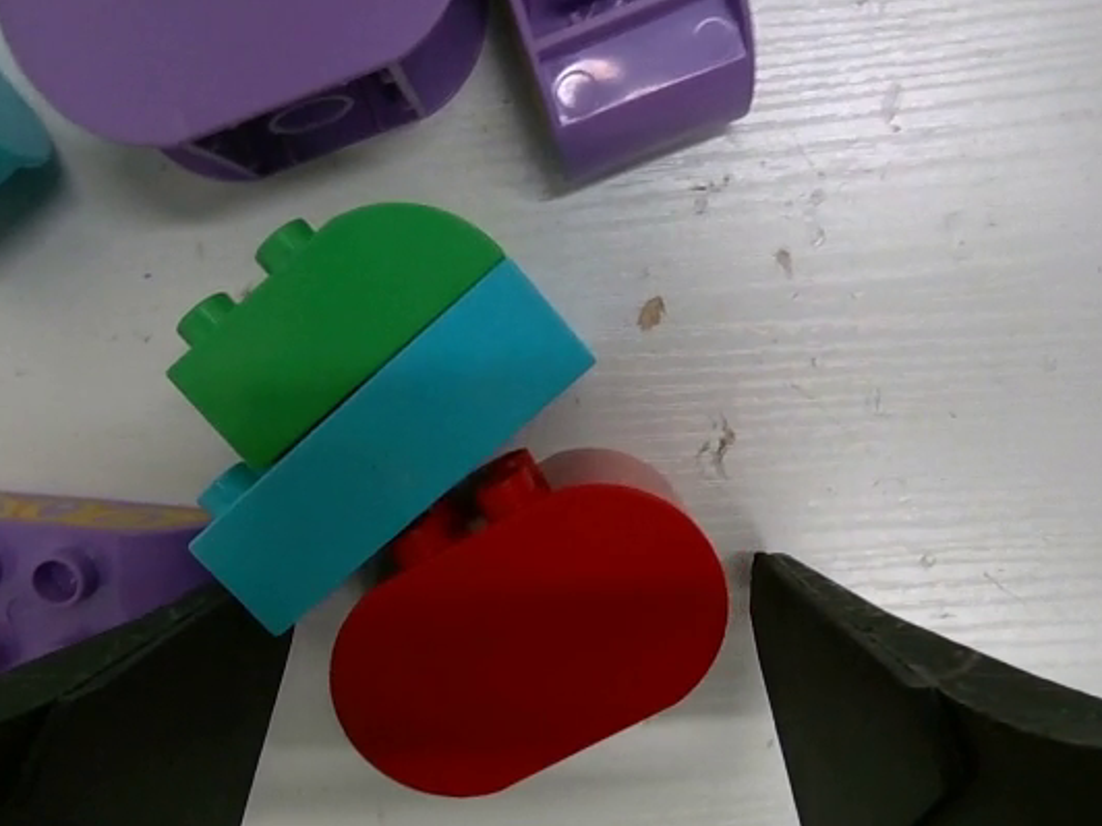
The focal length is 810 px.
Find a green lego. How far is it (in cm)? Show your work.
Position in the image: (324, 317)
Edge pixels: (201, 412), (433, 207)
Size in the image = √((433 - 201)² + (412 - 207)²) = 310 px
Actual size ≈ 4.4 cm
Distance from the camera = focal length · actual size / size in the image = 810 · 4.4 / 310 = 11.5 cm
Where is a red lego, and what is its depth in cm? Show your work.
Position in the image: (527, 649)
Edge pixels: (333, 709), (698, 526)
Size in the image = √((698 - 333)² + (709 - 526)²) = 408 px
Actual size ≈ 6.1 cm
Distance from the camera = focal length · actual size / size in the image = 810 · 6.1 / 408 = 12.1 cm
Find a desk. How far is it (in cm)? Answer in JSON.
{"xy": [958, 288], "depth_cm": 14.1}
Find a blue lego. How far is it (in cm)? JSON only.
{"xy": [398, 475], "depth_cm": 11.6}
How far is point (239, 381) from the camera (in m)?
0.114
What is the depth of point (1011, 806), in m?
0.065
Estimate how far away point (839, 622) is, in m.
0.105
